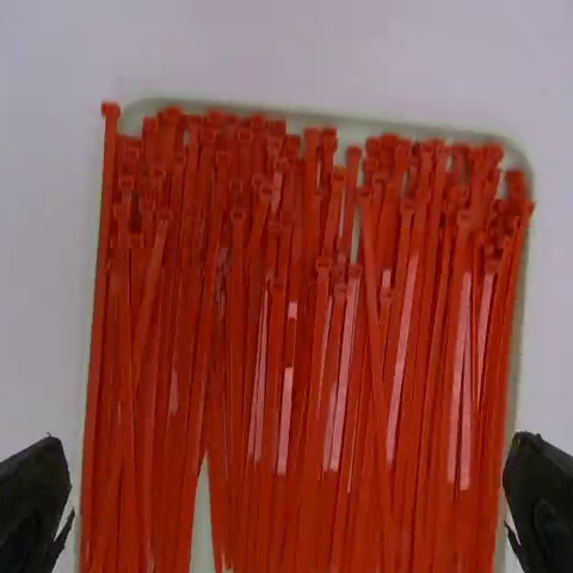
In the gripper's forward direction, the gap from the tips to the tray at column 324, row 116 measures 9 in.
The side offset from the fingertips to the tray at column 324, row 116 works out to 1 in to the right.
